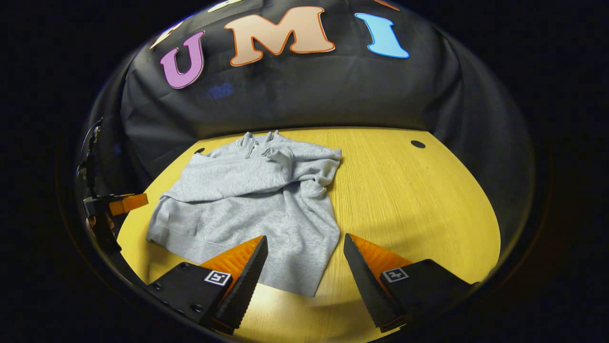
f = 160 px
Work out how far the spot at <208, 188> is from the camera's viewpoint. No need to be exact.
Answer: ~30cm.
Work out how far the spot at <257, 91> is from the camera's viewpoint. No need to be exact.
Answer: ~47cm.
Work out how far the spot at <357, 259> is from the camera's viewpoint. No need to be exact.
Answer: ~10cm.
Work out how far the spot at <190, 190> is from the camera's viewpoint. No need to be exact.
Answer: ~30cm.
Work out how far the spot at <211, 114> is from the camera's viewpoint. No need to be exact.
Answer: ~53cm.
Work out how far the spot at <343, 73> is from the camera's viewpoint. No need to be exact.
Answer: ~40cm.
